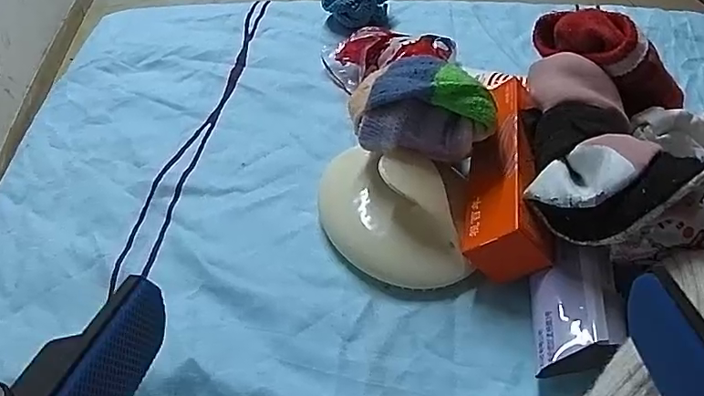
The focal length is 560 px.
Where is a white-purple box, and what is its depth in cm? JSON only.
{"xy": [576, 309], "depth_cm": 17.3}
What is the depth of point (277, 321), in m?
0.19
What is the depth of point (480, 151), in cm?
22.7
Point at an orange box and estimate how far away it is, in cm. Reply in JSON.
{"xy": [503, 195], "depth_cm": 19.8}
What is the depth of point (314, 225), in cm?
22.6
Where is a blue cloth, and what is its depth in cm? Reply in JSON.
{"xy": [225, 305], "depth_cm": 19.4}
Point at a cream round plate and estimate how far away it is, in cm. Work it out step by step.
Pixel: (380, 223)
Edges: (328, 240), (449, 202)
Apparent size = sqrt((449 - 328)^2 + (240 - 202)^2) = 127 px
True size ≈ 5.0 cm
Depth = focal length * true size / apparent size = 560 * 5.0 / 127 = 22.0 cm
